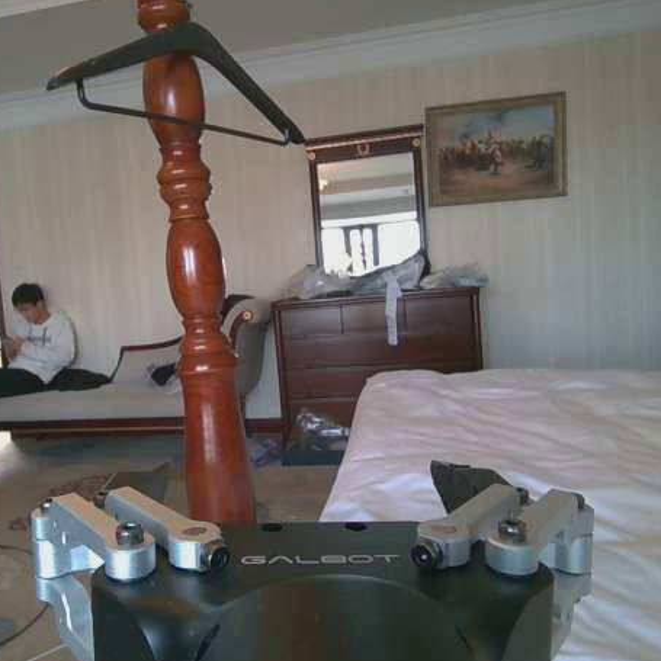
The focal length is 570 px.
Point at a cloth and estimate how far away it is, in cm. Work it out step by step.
Pixel: (47, 349)
Opposite edges: (22, 347), (74, 347)
Apparent size = 74 − 22 = 52 px
Real size ≈ 34.5 cm
Depth = focal length × real size ÷ apparent size = 570 × 34.5 ÷ 52 = 378.2 cm
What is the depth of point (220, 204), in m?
3.887
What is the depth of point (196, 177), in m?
0.773
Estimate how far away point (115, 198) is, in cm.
405.2
